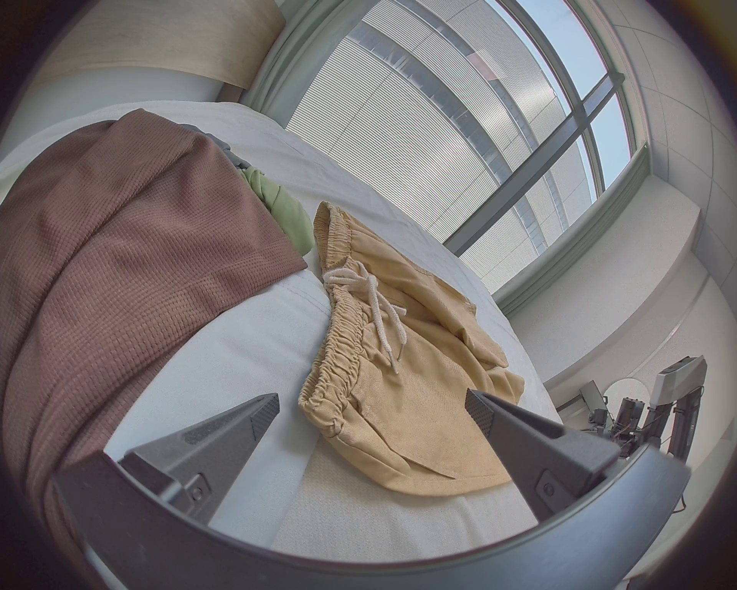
depth of the point at (446,464) ... 16 cm
the point at (493,218) distance from lens ... 121 cm
depth offset the point at (248,153) relative to the point at (276,454) ... 22 cm
the point at (501,280)/the point at (368,307) closer to camera ... The point at (368,307)
